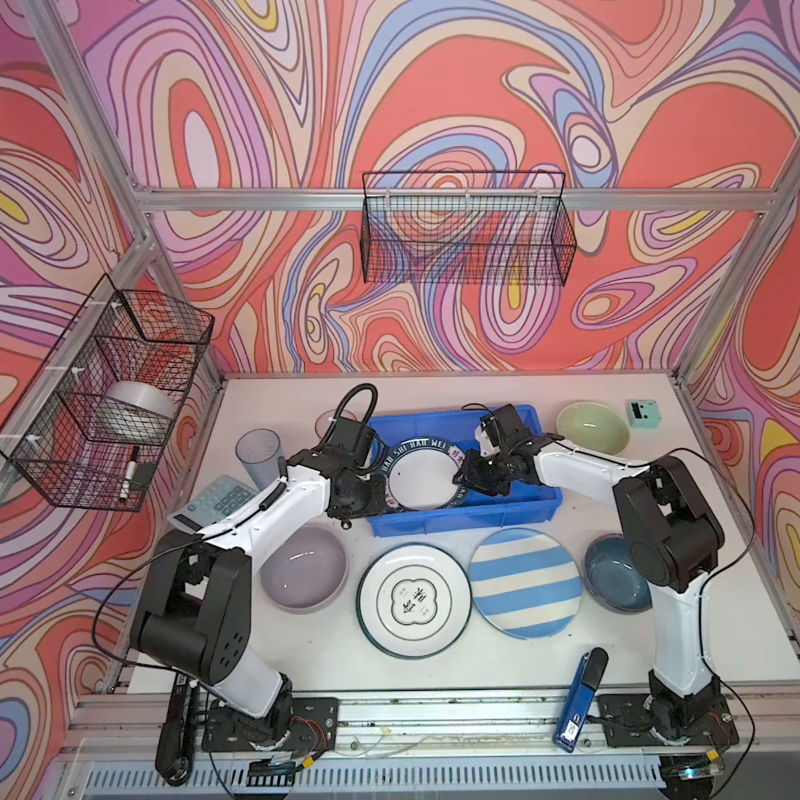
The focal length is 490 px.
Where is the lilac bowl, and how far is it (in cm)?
(309, 573), 86.9 cm
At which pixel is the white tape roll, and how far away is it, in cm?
(130, 409), 70.7 cm
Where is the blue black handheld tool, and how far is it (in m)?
(568, 733), 0.711 m
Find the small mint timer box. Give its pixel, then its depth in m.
(645, 413), 1.135 m
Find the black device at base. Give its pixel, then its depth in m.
(175, 757), 0.669 m
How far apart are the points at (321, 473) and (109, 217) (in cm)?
65.5
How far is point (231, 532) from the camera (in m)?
0.493
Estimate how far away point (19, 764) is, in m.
0.650
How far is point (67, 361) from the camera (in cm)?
72.6
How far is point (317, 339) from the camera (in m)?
1.198
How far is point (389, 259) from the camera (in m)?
1.055
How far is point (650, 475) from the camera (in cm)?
59.5
